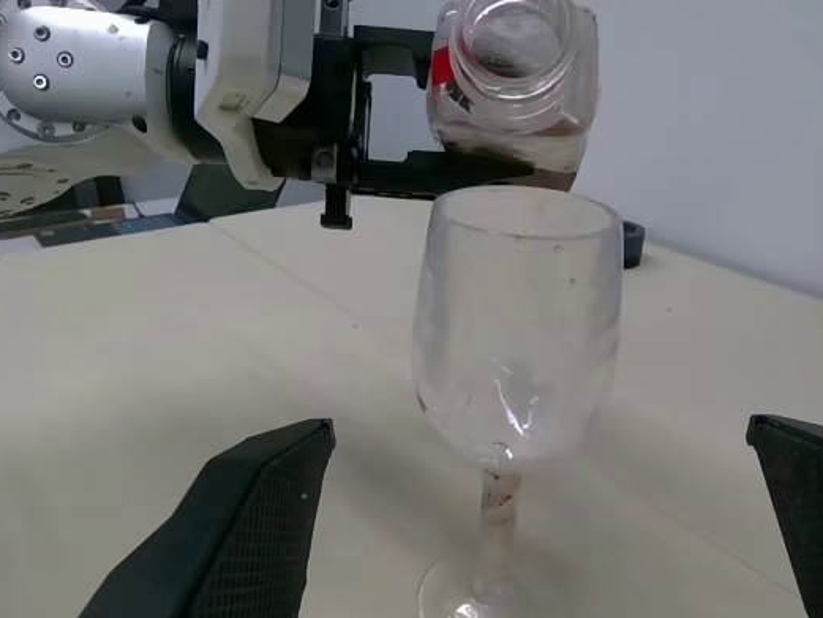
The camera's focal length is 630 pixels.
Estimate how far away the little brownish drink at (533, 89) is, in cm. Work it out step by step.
Physical size ≈ 6.1 cm
Edges: (430, 74), (597, 99)
Size in the image = sqrt((597 - 430)^2 + (99 - 74)^2) = 169 px
Distance = focal length * physical size / size in the image = 630 * 6.1 / 169 = 22.7 cm
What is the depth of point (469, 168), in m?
0.245
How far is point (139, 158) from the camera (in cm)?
27.4
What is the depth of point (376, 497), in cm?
33.6
